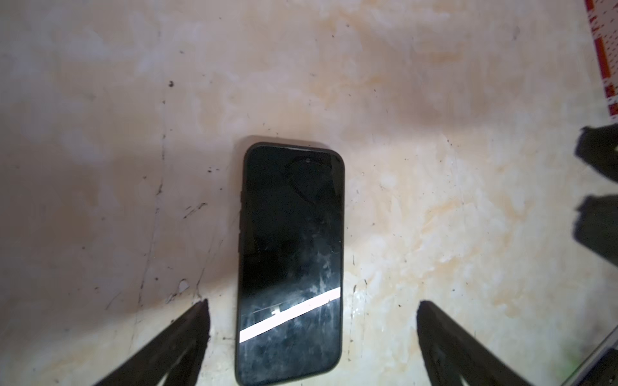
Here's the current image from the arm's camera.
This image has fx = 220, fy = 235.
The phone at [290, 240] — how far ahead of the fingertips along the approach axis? 6 cm.
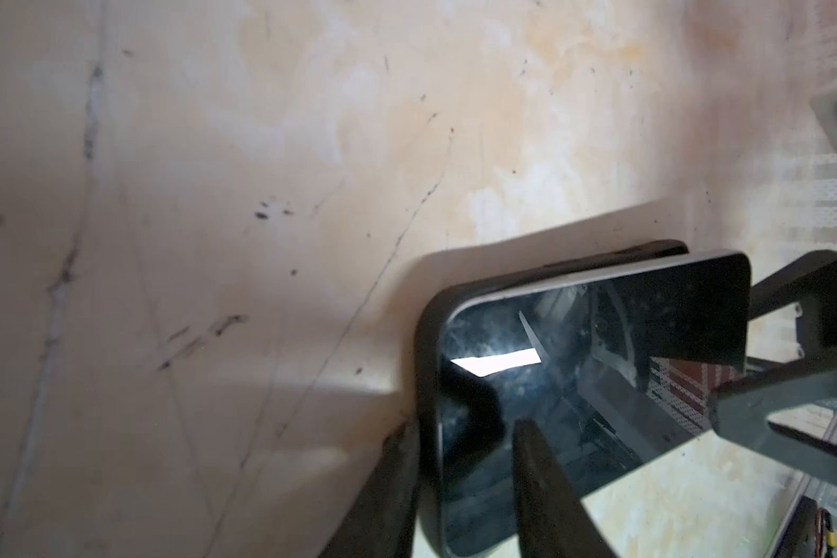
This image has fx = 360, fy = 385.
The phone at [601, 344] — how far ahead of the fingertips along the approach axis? 3 cm.
